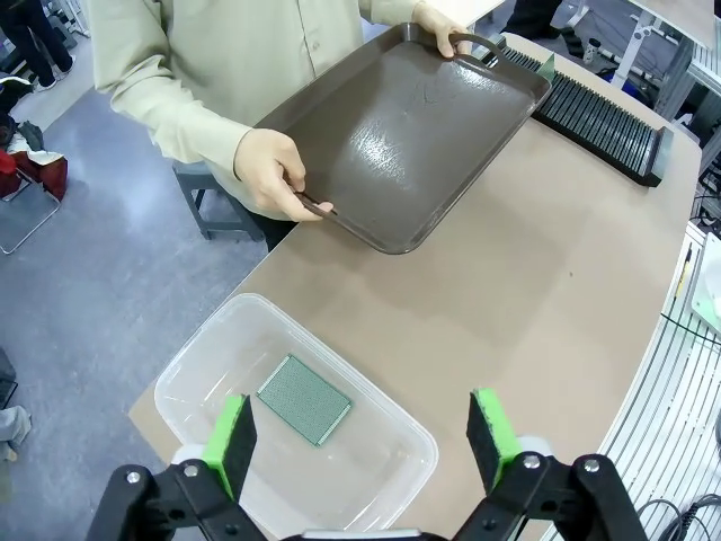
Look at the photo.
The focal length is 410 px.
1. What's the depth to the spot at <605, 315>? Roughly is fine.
57 cm
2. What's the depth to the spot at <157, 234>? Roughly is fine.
169 cm
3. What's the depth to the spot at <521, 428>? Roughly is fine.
51 cm
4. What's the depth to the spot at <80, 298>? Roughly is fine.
158 cm
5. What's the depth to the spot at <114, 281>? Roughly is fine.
161 cm
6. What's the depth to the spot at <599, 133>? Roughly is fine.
69 cm
